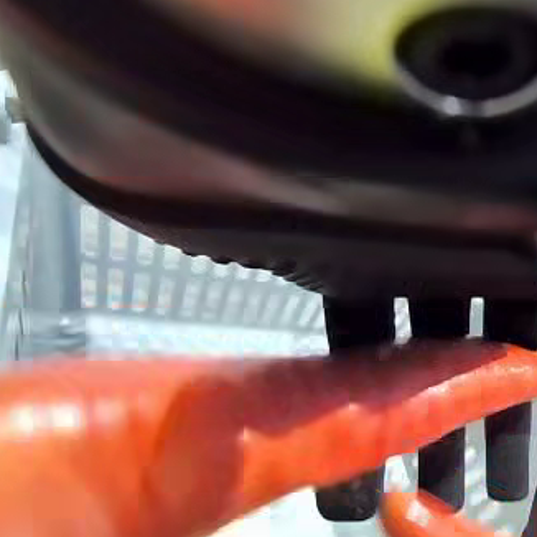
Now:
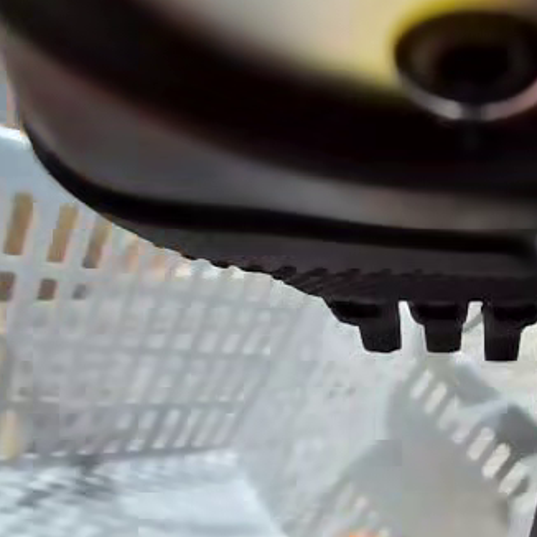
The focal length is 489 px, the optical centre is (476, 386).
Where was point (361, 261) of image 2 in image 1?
on the gripper
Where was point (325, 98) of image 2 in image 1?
on the gripper
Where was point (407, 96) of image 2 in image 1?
moved
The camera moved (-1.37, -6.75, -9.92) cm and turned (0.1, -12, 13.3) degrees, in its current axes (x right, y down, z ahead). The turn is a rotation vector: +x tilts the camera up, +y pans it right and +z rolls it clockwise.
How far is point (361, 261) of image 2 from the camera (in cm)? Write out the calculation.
Match in image 1: it moves with the camera, so can't triangulate
Estimated depth ≈ 6.5 cm
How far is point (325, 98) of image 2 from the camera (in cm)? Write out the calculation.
Match in image 1: it moves with the camera, so can't triangulate
Estimated depth ≈ 4.5 cm
